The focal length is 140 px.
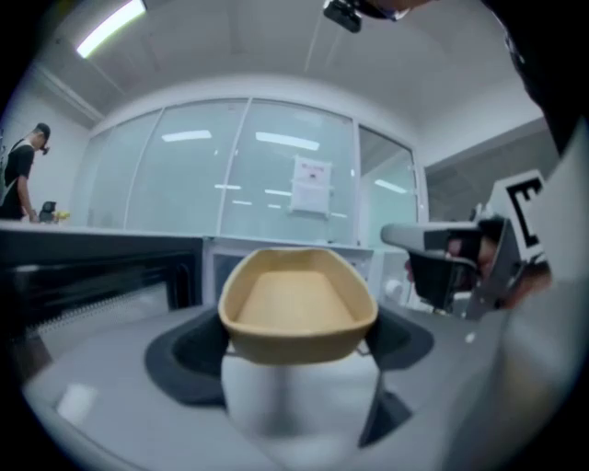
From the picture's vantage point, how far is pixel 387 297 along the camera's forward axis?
9.87 inches

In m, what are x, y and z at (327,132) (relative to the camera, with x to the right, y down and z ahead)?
(0.301, -1.008, 1.141)

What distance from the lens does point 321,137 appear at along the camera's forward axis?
3.707 feet

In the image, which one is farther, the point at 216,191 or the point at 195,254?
the point at 216,191

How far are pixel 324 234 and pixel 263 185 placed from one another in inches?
24.69

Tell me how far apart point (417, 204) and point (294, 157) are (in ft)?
4.96

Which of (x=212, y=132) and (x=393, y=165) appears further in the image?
(x=393, y=165)

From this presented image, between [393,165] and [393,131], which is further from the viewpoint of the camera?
[393,165]

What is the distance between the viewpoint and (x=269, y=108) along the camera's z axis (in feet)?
3.48

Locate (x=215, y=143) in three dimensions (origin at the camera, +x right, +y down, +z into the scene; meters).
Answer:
(-0.704, -0.812, 0.989)

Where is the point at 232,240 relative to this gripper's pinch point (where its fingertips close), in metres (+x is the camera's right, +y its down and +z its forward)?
(-0.119, -0.046, 0.120)

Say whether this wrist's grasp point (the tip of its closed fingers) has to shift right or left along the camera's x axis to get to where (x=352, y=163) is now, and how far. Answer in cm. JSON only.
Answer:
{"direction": "right", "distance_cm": 53.0}

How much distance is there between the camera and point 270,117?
41.77 inches

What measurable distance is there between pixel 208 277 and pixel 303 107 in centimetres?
165.9

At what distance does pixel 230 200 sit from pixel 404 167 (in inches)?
82.09

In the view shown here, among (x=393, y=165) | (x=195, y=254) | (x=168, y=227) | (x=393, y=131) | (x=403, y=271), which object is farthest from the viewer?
(x=393, y=165)

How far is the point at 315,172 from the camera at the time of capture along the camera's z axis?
3.626 ft

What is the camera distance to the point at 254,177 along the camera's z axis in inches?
40.83

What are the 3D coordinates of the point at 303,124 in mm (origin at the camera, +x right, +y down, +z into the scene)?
(69, -1058, 1107)

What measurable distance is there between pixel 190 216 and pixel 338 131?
5.158ft

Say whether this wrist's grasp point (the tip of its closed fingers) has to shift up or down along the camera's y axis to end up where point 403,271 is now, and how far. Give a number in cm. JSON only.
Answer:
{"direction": "down", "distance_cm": 2.7}

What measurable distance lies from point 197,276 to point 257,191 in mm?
955

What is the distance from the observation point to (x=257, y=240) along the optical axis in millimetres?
236

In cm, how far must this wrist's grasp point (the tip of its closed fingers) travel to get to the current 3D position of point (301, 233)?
98.7

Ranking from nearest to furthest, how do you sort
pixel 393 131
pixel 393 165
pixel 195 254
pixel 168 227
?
pixel 195 254 → pixel 168 227 → pixel 393 131 → pixel 393 165

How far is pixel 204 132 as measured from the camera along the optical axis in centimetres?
97.2

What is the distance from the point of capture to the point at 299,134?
1.10m
